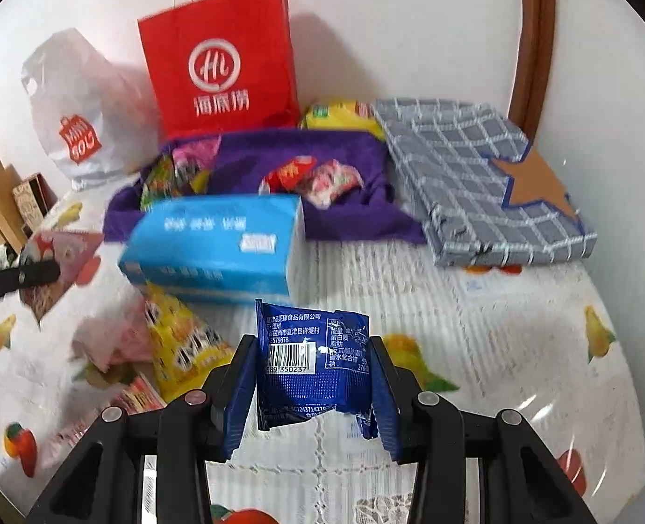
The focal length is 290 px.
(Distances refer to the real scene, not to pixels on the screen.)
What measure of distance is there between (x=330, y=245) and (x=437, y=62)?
0.45m

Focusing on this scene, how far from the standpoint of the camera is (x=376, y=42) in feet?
1.33

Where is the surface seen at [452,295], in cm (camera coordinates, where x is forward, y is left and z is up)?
(24.2, -11.8, -2.9)

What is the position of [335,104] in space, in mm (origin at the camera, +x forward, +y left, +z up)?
(442, -24, 269)

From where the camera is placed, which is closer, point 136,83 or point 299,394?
point 299,394

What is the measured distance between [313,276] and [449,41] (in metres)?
0.52

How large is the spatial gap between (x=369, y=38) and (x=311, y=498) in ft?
2.04

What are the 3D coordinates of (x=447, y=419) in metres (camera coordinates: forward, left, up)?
(0.062, -0.033, -0.041)

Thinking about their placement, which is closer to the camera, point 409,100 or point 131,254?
point 131,254

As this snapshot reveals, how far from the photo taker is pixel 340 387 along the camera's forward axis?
94mm

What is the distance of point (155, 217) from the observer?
0.762ft

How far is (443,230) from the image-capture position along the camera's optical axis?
9.58 inches

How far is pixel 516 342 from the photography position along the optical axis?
8.03 inches

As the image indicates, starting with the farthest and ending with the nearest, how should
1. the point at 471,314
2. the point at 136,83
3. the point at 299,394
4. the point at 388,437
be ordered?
1. the point at 136,83
2. the point at 471,314
3. the point at 299,394
4. the point at 388,437

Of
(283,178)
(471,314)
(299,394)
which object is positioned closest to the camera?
(299,394)

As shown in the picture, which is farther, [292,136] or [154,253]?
[292,136]

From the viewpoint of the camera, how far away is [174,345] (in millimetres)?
176

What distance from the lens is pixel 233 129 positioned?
0.41 meters

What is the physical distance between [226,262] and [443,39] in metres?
0.55

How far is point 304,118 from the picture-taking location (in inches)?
16.58

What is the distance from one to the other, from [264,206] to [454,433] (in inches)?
8.39

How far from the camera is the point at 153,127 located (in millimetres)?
412

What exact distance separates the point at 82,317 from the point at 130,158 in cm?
31.5
